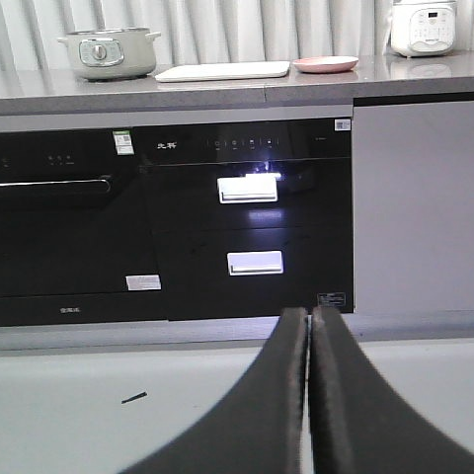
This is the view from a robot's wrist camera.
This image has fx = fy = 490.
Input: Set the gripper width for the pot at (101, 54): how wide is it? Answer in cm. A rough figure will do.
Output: 13
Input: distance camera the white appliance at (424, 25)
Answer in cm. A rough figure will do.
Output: 158
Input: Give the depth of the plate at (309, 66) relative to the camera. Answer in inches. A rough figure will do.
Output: 55
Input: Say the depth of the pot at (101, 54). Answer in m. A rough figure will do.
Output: 1.40
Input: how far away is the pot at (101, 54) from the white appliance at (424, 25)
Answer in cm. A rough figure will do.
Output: 99
